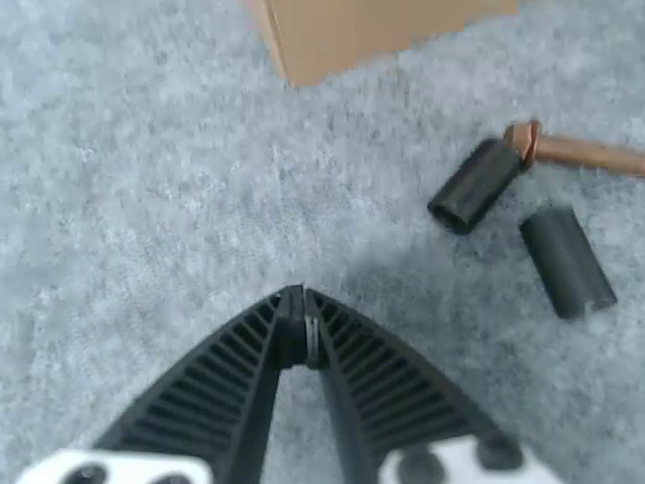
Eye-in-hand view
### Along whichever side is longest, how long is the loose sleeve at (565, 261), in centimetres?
About 3.5 centimetres.

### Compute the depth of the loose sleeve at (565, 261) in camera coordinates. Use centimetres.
About 16.0 centimetres.

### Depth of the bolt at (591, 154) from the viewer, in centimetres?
About 18.2 centimetres.

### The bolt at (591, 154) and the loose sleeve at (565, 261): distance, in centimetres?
About 4.6 centimetres.

